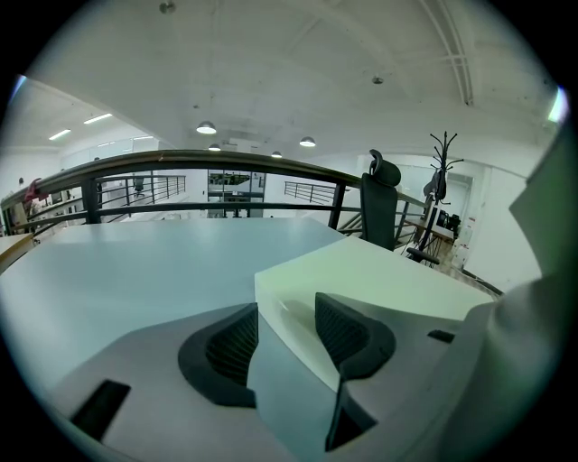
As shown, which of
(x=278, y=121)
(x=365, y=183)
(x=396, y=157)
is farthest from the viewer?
(x=278, y=121)

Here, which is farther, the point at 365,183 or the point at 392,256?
the point at 365,183

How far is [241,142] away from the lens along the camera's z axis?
4.90 meters

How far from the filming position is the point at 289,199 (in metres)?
6.70

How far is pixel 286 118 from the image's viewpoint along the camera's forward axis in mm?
3847

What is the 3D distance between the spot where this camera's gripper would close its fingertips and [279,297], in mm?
17

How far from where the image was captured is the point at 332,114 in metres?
3.26

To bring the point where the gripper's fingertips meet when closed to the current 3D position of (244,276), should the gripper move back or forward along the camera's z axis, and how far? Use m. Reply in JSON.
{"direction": "forward", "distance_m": 0.125}

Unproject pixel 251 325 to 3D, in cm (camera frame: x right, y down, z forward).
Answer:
(-2.5, 6.4, 7.9)

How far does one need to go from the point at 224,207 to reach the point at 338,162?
521.1 cm

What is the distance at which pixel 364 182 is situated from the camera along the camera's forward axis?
56.4 cm

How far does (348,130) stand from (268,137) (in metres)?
3.13

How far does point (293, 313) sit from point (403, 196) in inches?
71.74

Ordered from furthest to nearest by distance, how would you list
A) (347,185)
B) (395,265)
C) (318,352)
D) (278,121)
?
(278,121), (347,185), (395,265), (318,352)

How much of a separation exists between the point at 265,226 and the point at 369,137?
4432 mm

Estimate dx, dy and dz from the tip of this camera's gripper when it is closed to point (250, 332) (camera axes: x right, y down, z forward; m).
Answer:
(-0.033, 0.015, -0.033)

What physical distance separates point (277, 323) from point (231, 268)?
16.3cm

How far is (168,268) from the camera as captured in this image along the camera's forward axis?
20.4 cm

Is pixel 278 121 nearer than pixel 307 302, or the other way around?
pixel 307 302

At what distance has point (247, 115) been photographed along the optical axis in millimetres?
3711

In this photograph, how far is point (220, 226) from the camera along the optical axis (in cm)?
42.6

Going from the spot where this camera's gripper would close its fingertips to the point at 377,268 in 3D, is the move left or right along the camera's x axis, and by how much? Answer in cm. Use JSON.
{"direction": "right", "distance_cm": 10.2}

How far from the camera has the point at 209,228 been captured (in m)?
0.39

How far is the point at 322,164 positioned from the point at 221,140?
164.70 inches

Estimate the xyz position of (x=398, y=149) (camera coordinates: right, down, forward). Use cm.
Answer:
(282.1, -208.5, 262.7)

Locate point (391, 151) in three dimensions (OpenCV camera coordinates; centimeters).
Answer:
(271.4, -210.0, 279.9)
